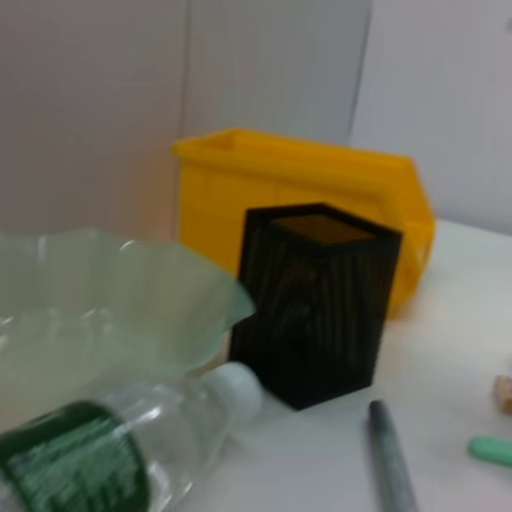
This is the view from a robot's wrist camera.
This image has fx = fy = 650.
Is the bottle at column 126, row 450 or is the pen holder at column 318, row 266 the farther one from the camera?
The pen holder.
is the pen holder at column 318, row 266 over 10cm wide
No.
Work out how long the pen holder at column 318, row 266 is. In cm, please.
~13.7cm.
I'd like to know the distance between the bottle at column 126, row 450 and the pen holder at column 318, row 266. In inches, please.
~6.2in.
